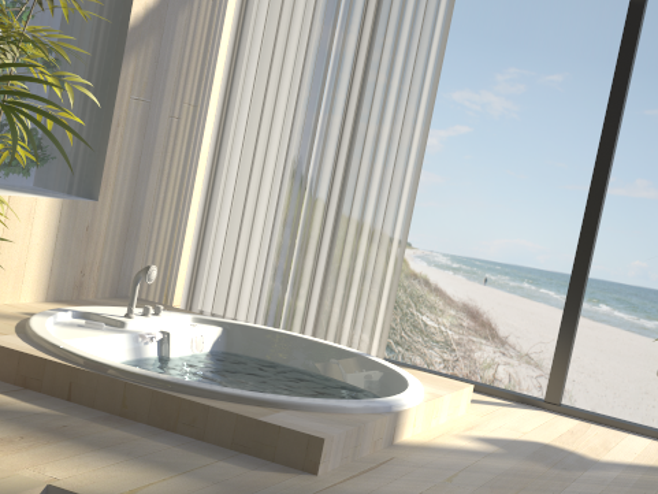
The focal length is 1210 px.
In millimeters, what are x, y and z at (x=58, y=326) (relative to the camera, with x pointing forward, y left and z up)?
(4967, 1083, -321)

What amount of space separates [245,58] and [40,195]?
4.94 feet

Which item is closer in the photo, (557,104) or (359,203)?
(359,203)

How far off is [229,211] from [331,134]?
2.35ft

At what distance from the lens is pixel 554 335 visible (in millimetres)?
15865

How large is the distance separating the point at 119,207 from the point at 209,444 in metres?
2.08

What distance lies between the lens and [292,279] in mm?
6253

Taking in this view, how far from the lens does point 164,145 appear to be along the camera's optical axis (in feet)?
20.1

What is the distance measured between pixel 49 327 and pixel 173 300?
1.62 meters

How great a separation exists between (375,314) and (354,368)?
688 millimetres

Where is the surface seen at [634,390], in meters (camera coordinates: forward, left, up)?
(15.66, -4.02, -1.89)

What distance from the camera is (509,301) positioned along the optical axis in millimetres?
15914

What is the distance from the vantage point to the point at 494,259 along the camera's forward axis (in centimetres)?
1588

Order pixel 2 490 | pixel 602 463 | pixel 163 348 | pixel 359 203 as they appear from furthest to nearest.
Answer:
pixel 359 203
pixel 163 348
pixel 602 463
pixel 2 490

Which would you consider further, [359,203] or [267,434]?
[359,203]

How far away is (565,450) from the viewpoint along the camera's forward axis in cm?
498

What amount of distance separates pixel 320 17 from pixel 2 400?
2863 mm

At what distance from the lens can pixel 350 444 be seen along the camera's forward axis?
13.6 ft

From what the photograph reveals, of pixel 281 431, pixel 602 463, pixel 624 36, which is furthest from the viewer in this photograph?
pixel 624 36

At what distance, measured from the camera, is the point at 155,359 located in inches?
205

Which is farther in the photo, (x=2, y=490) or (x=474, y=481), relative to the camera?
(x=474, y=481)

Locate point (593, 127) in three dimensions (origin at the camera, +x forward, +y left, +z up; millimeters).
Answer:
(15643, -3446, 1557)

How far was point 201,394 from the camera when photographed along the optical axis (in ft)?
13.7
